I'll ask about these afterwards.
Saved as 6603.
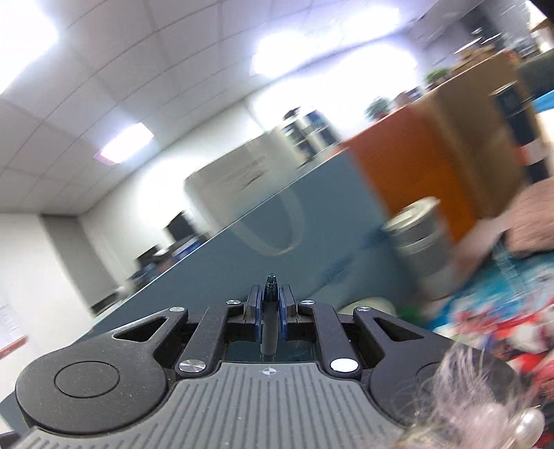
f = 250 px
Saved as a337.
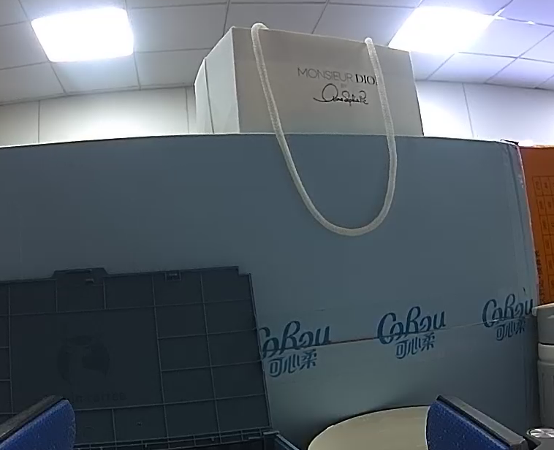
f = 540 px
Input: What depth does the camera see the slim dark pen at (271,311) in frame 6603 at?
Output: 0.11m
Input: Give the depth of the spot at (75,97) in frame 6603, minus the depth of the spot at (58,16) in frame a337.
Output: -1.37m
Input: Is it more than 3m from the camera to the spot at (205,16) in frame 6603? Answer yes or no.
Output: No
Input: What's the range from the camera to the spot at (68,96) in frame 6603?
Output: 1.46m
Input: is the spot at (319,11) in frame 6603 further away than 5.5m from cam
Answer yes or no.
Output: No
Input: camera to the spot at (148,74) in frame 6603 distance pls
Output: 1.97m
